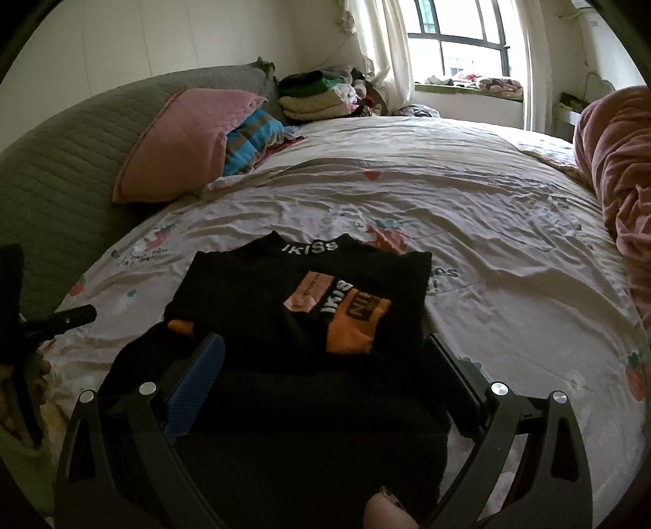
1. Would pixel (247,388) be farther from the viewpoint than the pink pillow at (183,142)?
no
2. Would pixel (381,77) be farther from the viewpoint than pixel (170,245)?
yes
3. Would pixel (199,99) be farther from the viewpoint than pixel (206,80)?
no
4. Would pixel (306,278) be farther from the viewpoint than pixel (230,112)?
no
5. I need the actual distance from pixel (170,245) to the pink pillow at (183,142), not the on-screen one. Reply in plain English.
Straight line: 38.1 cm.
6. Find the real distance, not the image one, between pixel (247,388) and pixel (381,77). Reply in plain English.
270.3 cm or so.
